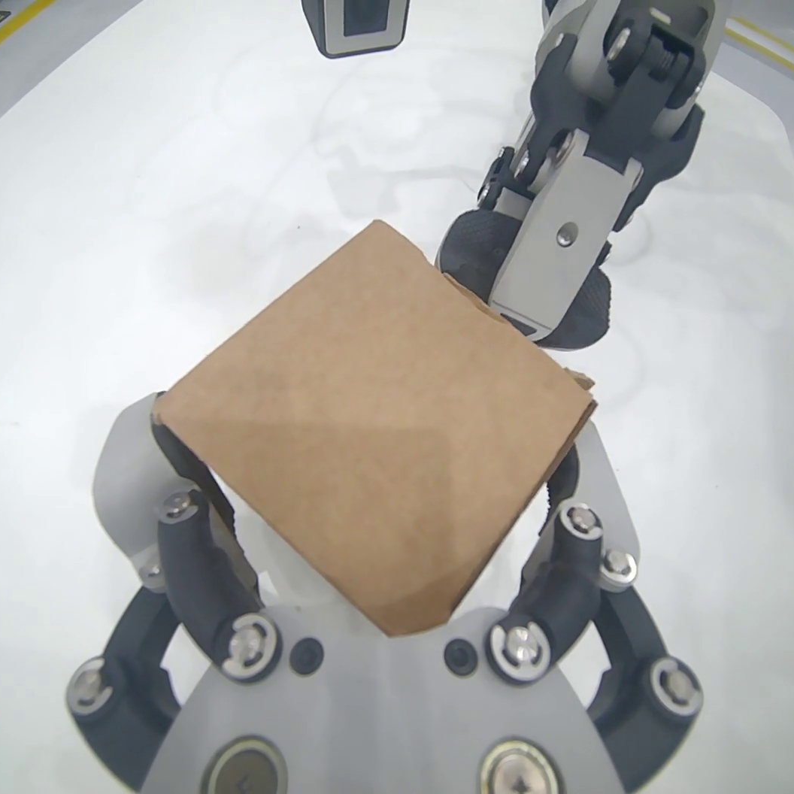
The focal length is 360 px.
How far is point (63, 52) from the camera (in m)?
0.217
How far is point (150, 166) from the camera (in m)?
0.199
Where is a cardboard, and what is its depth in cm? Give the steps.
Location: (389, 422)
Opposite edges: (269, 306), (508, 530)
Size in the image = sqrt((508 - 269)^2 + (530 - 306)^2) = 328 px
Actual size: about 8.3 cm
Distance = focal length * actual size / size in the image = 360 * 8.3 / 328 = 9.1 cm
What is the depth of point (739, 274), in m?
0.244
